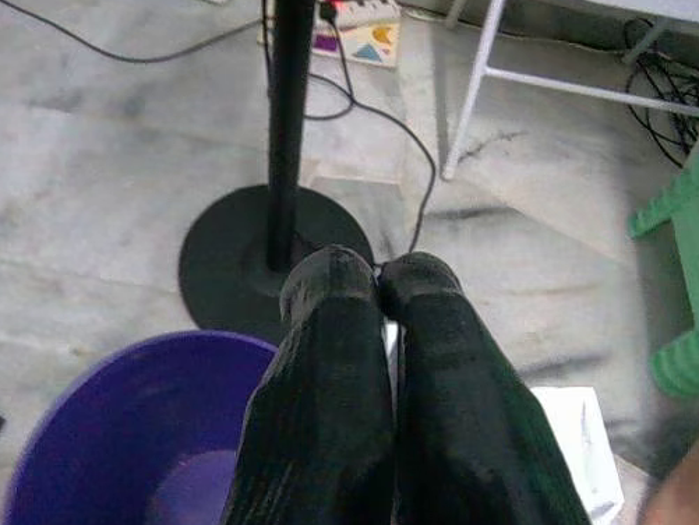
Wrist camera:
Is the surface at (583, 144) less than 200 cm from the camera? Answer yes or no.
yes
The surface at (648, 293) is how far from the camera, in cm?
93 cm
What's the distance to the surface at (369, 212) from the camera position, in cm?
91 cm
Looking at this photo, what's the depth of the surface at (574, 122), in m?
1.08 m
